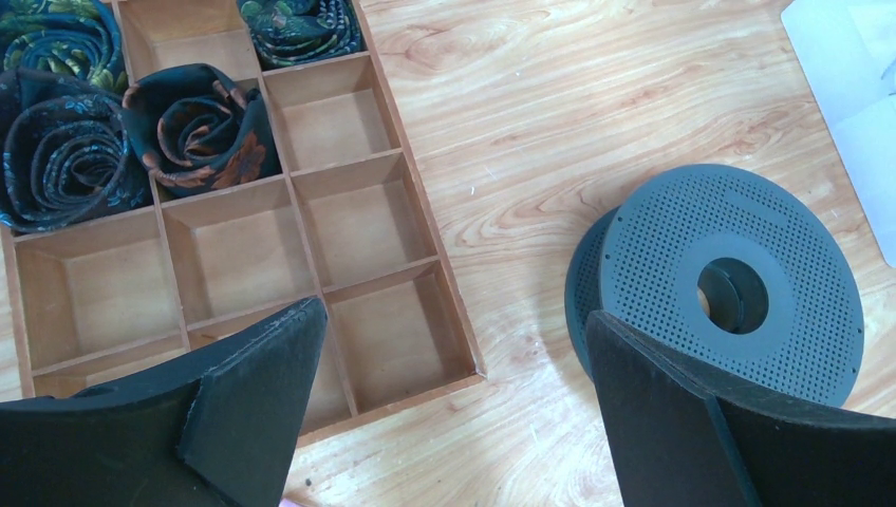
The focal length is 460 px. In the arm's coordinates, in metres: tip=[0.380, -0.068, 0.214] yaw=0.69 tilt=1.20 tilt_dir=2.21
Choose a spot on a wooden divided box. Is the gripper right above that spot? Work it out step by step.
Wooden divided box: at (144, 282)
Where the gripper would land: (426, 366)
Gap right in the image ≈ -0.205 m
Gap up in the image ≈ 0.052 m
Image right, in the arm's axes = (cos(yaw), sin(yaw)) = (cos(0.69), sin(0.69)) = (0.771, 0.637)
Image up, in the arm's axes = (-sin(yaw), cos(yaw)) = (-0.637, 0.771)
Move = gap right · image right + gap up · image up = -0.205 · (0.771, 0.637) + 0.052 · (-0.637, 0.771) = (-0.191, -0.090) m
New position = tip + move = (0.380, -0.068) + (-0.191, -0.090) = (0.189, -0.158) m
Length of the move = √((-0.191)² + (-0.090)²) = 0.211 m
Lined up (within 0.02 m)? 0.211 ≥ 0.02, so no
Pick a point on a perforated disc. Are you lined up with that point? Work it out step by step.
Perforated disc: at (713, 232)
Where the gripper would land: (426, 366)
Gap right in the image ≈ 0.200 m
Gap up in the image ≈ 0.093 m
Image right, in the arm's axes = (cos(yaw), sin(yaw)) = (cos(0.69), sin(0.69)) = (0.771, 0.637)
Image up, in the arm's axes = (-sin(yaw), cos(yaw)) = (-0.637, 0.771)
Move = gap right · image right + gap up · image up = 0.200 · (0.771, 0.637) + 0.093 · (-0.637, 0.771) = (0.095, 0.199) m
New position = tip + move = (0.380, -0.068) + (0.095, 0.199) = (0.475, 0.131) m
Length of the move = √(0.095² + 0.199²) = 0.221 m
Lined up (within 0.02 m)? 0.221 ≥ 0.02, so no
